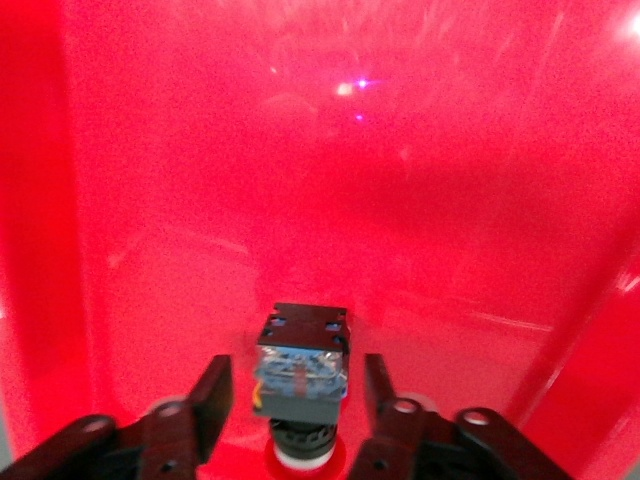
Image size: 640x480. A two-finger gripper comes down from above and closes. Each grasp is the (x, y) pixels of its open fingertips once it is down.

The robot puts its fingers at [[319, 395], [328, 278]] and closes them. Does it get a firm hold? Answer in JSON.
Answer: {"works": true}

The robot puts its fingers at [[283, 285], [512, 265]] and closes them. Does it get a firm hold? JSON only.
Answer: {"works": false, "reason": "finger_hits_object"}

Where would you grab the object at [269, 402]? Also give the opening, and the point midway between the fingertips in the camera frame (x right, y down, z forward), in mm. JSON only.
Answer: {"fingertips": [[242, 332], [378, 347]], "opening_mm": 58, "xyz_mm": [-6, 40, 163]}

